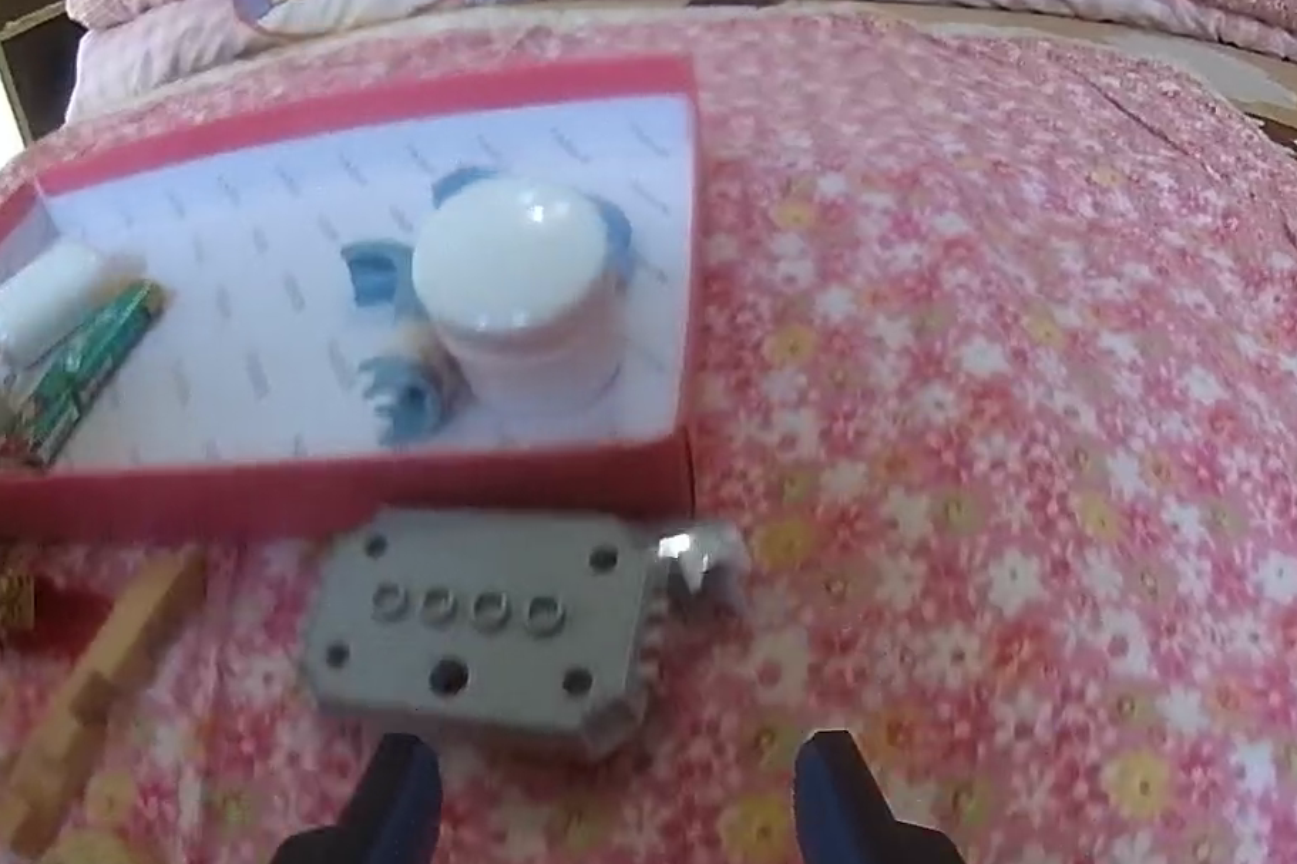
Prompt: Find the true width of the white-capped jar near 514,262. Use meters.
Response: Roughly 0.038 meters.

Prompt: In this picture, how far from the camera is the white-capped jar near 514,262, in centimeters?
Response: 16.6 centimeters or so.

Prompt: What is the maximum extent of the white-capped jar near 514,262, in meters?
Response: About 0.053 meters, I think.

